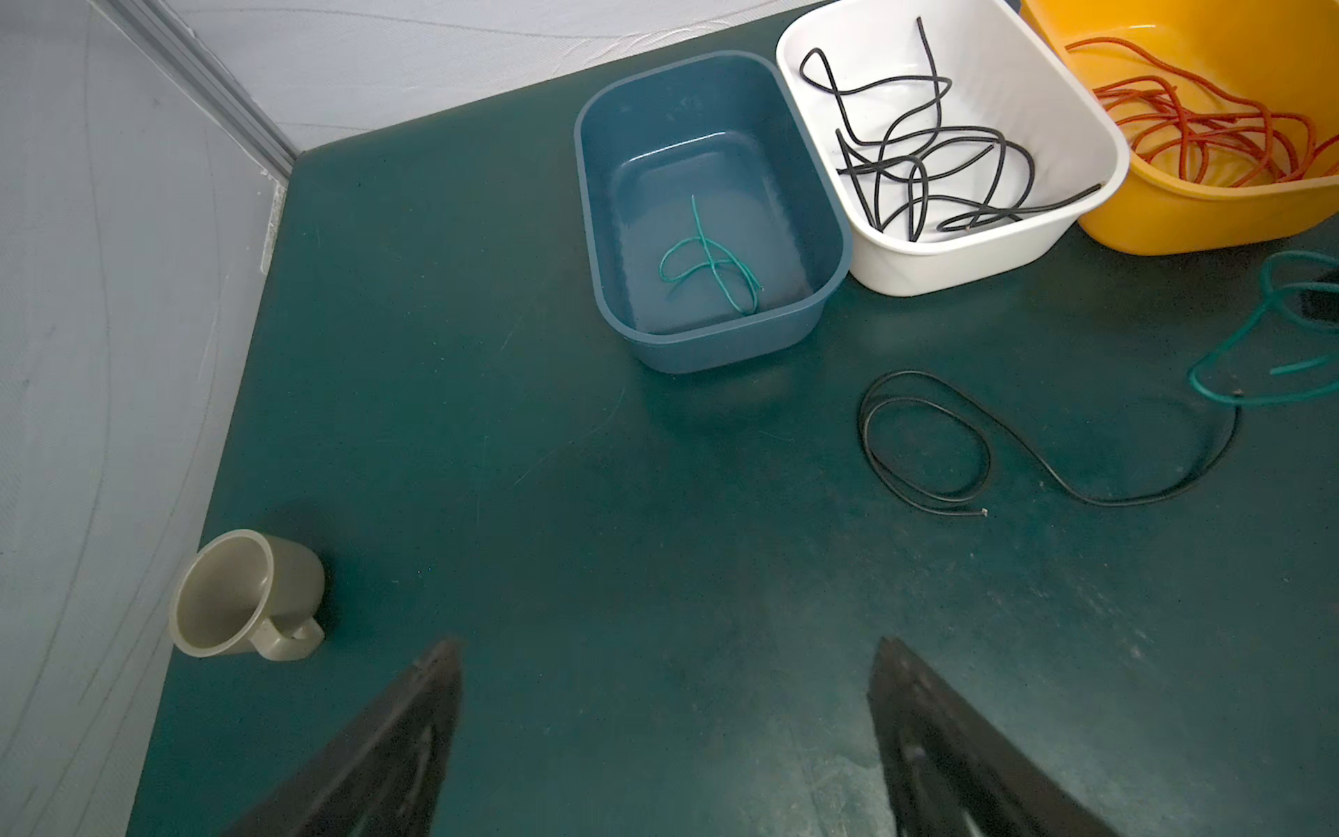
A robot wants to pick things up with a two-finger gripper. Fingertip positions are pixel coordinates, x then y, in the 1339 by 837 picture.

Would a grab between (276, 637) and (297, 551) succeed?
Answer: No

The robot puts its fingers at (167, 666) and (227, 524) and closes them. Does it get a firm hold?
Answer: No

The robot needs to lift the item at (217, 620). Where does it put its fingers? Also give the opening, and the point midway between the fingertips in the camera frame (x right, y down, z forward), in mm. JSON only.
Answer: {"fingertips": [[243, 677], [299, 521]], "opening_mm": 89, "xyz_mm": [-250, 116, 303]}

